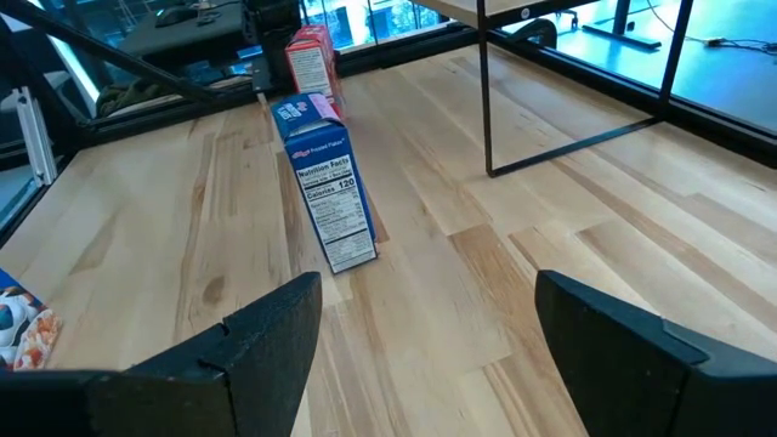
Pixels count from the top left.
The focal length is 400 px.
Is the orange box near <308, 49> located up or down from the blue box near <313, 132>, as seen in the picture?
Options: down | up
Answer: up
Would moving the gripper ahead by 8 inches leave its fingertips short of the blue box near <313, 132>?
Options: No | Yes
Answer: No
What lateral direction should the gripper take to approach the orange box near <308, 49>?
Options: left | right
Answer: left
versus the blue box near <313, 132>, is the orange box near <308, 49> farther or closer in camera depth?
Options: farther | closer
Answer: farther
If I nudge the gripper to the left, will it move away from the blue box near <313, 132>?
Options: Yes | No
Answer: No
